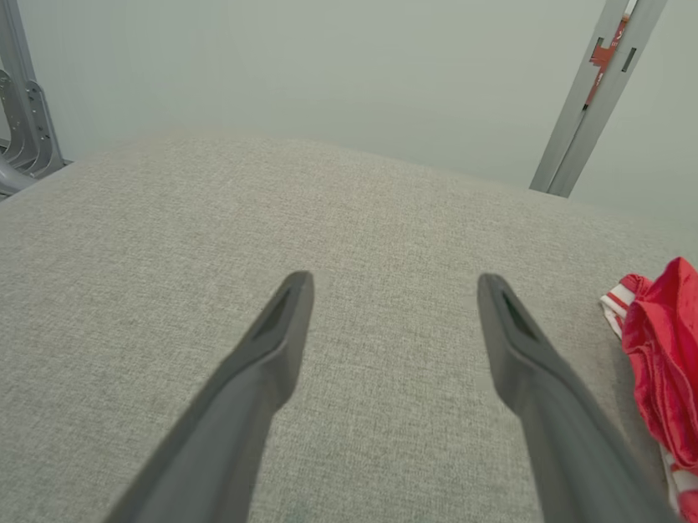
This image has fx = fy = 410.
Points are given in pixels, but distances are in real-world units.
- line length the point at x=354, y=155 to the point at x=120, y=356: 12.0 inches.
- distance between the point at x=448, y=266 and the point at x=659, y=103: 22.9 inches.
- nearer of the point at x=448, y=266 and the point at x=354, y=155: The point at x=448, y=266.
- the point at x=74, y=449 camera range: 6.7 inches.
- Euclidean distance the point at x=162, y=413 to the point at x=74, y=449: 1.3 inches.
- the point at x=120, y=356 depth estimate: 8.0 inches.
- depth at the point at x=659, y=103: 23.2 inches.
